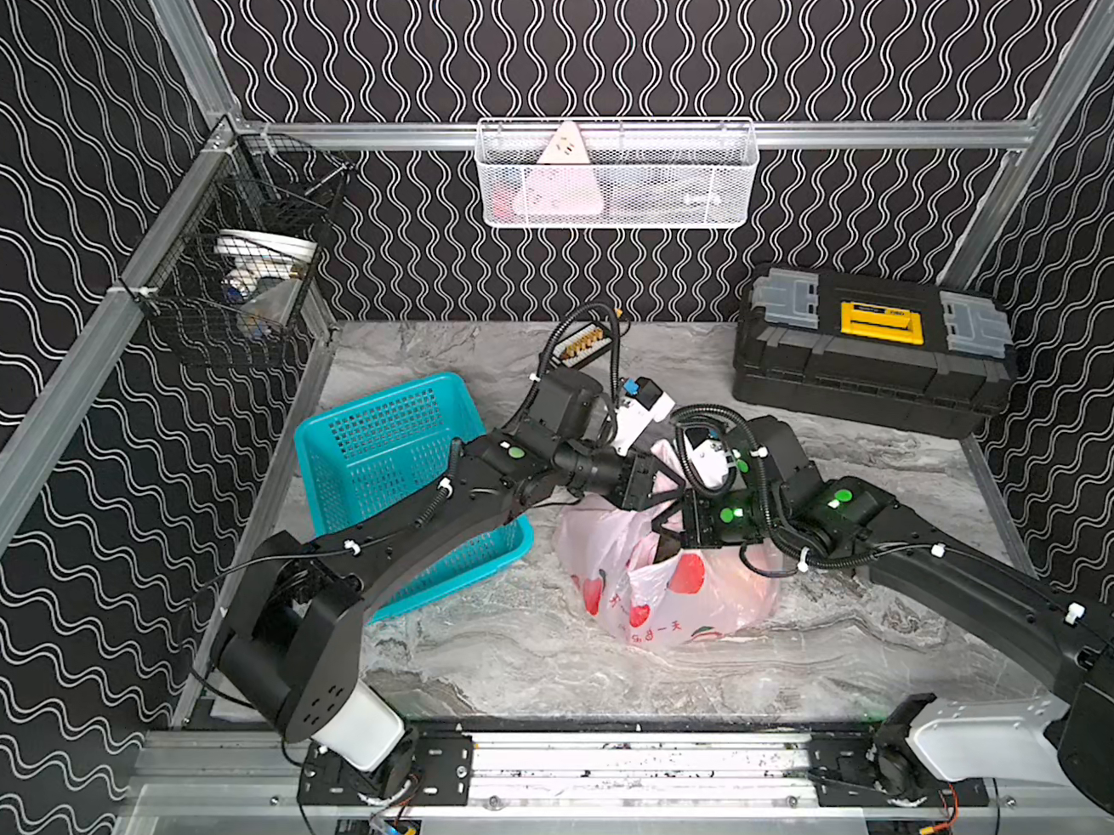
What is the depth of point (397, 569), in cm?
49.3
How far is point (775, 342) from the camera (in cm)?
98.5
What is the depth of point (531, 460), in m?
0.62
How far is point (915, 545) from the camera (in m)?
0.53
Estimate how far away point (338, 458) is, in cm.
100.5
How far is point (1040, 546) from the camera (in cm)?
95.6
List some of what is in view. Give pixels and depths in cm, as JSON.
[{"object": "black yellow toolbox", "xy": [952, 349], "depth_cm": 95.5}, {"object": "pink triangular card", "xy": [543, 190], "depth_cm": 88.9}, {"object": "aluminium base rail", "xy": [562, 773], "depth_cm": 76.9}]
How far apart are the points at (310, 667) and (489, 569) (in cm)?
38.8
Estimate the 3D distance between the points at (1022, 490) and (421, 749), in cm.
94.9
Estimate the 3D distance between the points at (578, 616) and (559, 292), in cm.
60.8
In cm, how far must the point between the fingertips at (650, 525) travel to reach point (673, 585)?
8.0
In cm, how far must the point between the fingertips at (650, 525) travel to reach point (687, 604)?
10.7
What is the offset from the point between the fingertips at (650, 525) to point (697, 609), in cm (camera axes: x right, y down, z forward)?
5.6, 9.8, -1.8
